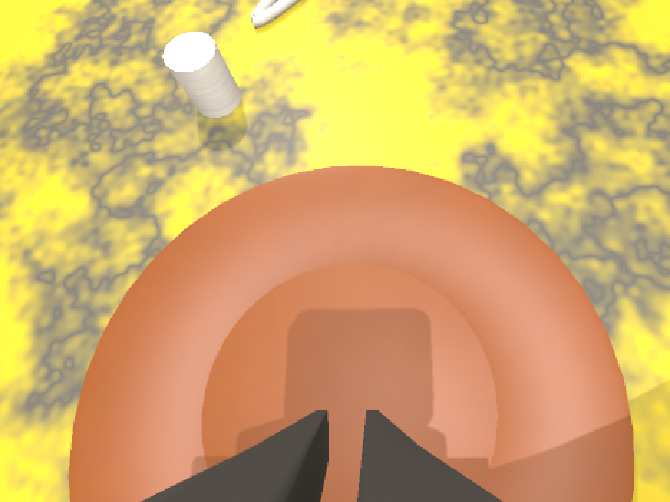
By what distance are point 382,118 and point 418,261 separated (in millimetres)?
88

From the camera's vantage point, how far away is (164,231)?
198mm

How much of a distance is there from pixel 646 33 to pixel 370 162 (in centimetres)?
17.3

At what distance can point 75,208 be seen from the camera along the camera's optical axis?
21.3cm

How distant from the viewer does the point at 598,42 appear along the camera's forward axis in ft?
0.648

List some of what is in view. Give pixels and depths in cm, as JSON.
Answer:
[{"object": "cap", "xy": [203, 73], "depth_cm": 19.7}, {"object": "plate", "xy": [359, 336], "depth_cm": 15.4}]

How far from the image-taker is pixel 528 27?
21.0 cm

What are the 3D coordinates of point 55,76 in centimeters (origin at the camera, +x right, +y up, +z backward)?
(-16.3, 10.2, -25.5)

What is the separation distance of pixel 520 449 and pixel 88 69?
1.014 feet

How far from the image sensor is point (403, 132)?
0.196 metres

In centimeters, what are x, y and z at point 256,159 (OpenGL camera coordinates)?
(-3.9, 4.7, -20.5)

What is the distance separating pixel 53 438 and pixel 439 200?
0.640ft

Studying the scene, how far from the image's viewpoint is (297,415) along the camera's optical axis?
0.478 ft

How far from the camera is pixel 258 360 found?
15.8 centimetres

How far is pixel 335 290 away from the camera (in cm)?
16.4
